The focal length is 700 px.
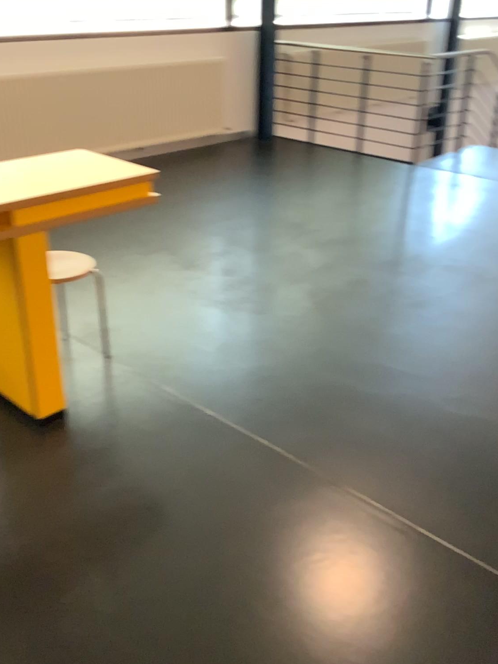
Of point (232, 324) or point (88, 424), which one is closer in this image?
point (88, 424)

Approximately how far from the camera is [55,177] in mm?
2568

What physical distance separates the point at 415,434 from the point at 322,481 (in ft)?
1.59

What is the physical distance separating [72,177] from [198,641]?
1624mm

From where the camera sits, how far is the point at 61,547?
2.15 m

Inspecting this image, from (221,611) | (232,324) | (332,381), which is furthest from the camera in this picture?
(232,324)

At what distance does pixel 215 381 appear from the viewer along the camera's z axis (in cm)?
304

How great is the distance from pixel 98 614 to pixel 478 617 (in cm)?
103

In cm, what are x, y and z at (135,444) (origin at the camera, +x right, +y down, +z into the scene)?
(-42, 41, 263)

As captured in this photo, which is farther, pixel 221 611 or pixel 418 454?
pixel 418 454

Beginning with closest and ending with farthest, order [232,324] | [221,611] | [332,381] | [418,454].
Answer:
[221,611], [418,454], [332,381], [232,324]

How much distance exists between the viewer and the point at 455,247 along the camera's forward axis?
4.61m

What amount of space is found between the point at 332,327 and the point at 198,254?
123cm

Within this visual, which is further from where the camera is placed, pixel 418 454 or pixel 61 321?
pixel 61 321

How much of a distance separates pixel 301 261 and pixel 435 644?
2793 mm

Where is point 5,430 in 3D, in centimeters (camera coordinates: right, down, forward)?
(-91, 37, 268)

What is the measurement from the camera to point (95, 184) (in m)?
2.53

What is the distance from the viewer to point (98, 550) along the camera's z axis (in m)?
2.14

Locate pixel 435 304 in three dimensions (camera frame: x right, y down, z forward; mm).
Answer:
(1013, -150, 3804)

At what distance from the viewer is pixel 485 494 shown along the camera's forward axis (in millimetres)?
2406

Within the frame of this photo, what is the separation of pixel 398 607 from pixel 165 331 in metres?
1.86

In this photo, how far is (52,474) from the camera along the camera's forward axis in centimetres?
246

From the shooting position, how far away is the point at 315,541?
2.19 m
